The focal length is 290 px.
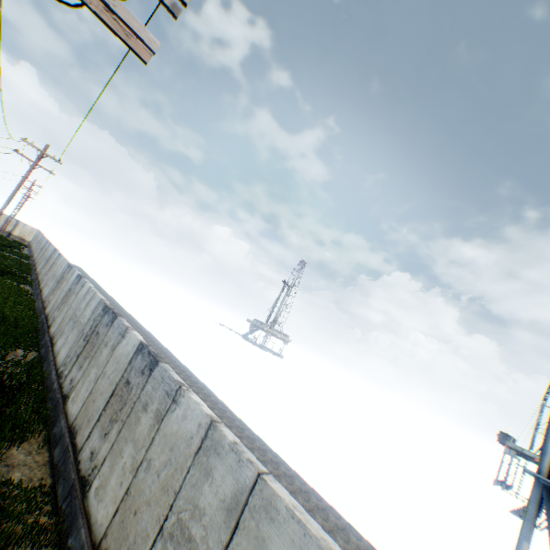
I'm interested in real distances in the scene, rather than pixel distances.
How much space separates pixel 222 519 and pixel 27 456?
680 centimetres

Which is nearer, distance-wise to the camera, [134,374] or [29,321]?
[134,374]

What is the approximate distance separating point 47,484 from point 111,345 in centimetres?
333

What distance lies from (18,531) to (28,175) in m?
20.0

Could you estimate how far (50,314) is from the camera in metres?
15.5

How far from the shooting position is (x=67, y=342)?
36.8 ft

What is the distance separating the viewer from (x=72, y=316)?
40.9 ft

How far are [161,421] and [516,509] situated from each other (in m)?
46.3

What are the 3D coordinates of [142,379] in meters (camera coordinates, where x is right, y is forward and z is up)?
(-2.93, 6.44, -2.30)

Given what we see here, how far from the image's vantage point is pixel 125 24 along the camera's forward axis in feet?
9.07

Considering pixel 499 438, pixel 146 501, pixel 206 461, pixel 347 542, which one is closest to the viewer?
pixel 206 461

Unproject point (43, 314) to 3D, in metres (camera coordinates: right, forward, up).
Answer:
(-13.14, 16.39, -2.26)

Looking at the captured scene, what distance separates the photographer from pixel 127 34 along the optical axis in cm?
299

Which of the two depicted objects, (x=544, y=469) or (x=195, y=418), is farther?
(x=544, y=469)

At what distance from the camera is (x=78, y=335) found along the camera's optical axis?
10.7 m

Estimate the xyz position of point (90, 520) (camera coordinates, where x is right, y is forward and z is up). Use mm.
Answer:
(-3395, 5353, -4513)

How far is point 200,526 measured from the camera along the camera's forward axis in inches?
151

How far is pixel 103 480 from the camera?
5.65m

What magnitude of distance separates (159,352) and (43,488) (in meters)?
18.8

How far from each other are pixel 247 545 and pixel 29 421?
8.30 m

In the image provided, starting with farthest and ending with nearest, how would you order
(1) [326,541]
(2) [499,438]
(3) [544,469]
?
(2) [499,438], (3) [544,469], (1) [326,541]

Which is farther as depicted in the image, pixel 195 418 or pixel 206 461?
pixel 195 418

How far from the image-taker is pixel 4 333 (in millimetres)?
13091
